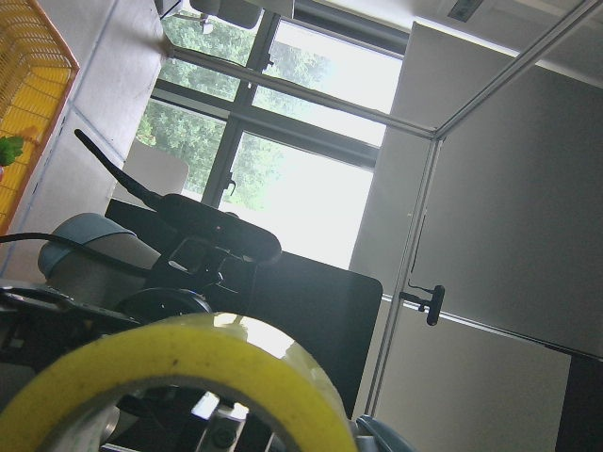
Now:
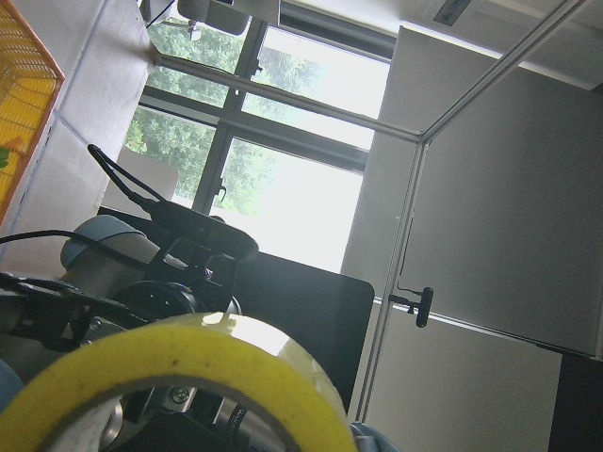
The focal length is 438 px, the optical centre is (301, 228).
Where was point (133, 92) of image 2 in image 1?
[145, 84]
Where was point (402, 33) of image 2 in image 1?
[416, 29]
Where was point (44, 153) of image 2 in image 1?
[58, 143]
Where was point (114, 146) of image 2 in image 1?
[126, 138]
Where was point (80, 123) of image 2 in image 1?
[93, 114]
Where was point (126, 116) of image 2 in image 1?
[139, 107]
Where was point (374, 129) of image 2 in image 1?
[386, 124]
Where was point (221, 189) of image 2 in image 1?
[231, 184]
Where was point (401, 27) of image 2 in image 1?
[415, 23]
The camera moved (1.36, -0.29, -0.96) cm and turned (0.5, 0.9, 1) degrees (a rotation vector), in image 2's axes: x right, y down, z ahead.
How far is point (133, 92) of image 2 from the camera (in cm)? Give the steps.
Match in image 1: (145, 84)
Lens distortion: small
Corrected for the turn = (145, 84) rotated by (-0.5, -0.9, -1) degrees = (135, 90)
Disparity in x = 135 - 133 = 2 px, too small to triangulate
Estimated depth ≈ 131.8 cm
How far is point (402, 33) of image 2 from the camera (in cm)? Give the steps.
Match in image 1: (416, 29)
Lens distortion: small
Corrected for the turn = (416, 29) rotated by (-0.5, -0.9, -1) degrees = (405, 32)
Disparity in x = 405 - 402 = 3 px, too small to triangulate
Estimated depth ≈ 281.5 cm
